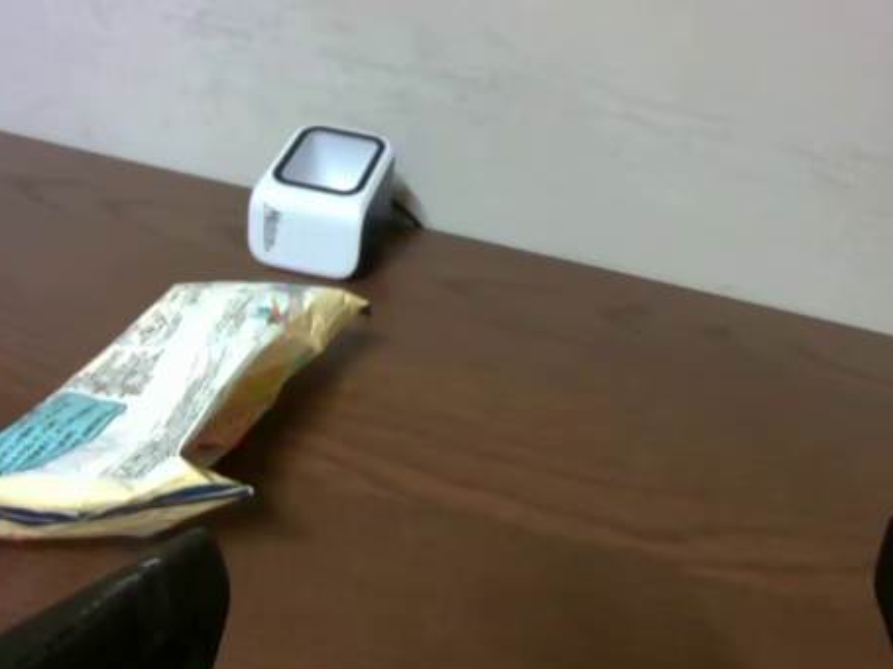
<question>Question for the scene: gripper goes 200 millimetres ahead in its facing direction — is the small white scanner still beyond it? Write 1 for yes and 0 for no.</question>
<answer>1</answer>
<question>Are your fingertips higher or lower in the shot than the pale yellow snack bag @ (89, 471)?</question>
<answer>lower</answer>
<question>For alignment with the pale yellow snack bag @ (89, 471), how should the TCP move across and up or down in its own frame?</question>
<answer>left by 177 millimetres, down by 74 millimetres</answer>
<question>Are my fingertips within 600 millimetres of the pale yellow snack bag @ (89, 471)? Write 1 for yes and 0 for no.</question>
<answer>1</answer>
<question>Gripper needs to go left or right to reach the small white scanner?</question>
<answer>left</answer>
